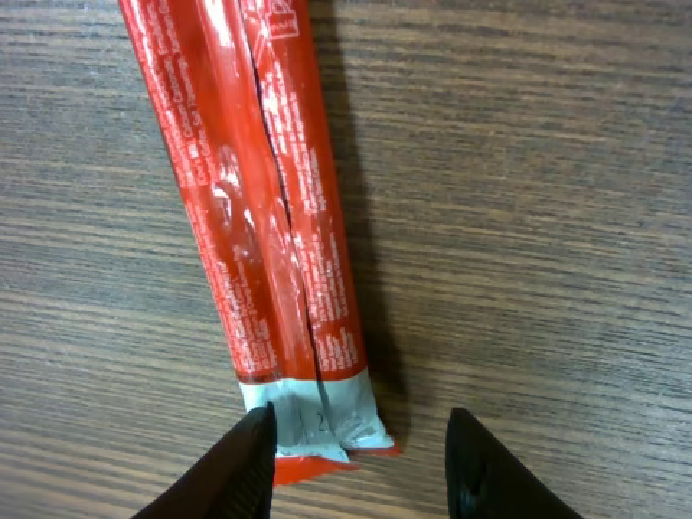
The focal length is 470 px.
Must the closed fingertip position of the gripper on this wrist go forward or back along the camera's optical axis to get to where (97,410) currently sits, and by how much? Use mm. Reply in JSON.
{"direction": "forward", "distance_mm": 30}

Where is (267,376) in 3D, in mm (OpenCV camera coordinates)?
(-16, 24, 95)

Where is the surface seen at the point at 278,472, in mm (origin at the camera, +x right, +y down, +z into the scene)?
(-15, 48, 106)

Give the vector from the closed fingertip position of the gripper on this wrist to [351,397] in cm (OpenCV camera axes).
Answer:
(-0.2, -0.7, 0.0)

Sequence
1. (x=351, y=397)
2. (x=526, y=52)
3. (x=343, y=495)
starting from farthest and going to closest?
1. (x=343, y=495)
2. (x=351, y=397)
3. (x=526, y=52)

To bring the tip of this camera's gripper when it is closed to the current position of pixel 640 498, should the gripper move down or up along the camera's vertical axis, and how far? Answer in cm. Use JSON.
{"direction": "down", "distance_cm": 1.9}

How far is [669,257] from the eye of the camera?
0.080 metres

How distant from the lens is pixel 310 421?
0.320 ft

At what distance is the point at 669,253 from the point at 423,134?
0.048 metres

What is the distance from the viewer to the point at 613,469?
0.100 m

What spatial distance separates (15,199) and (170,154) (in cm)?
4.6

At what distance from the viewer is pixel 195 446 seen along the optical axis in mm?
123

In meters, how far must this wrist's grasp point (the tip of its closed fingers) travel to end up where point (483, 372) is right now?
0.028

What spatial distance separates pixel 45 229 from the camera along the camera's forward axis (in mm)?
104

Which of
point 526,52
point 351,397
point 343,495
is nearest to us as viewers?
point 526,52

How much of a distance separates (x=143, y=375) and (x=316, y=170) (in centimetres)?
7.2

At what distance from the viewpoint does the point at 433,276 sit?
0.090m

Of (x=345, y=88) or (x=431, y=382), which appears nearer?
(x=345, y=88)

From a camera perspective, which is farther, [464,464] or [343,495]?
[343,495]

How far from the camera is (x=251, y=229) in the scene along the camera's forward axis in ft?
0.282

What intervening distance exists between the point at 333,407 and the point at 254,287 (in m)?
0.029

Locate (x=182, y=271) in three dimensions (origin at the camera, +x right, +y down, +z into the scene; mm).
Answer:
(-35, 3, 101)

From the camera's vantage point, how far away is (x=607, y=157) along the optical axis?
0.075 meters

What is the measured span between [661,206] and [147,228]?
9.7 centimetres

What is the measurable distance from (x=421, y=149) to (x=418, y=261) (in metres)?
0.021

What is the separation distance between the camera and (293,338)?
0.301 ft

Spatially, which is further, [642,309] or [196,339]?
[196,339]
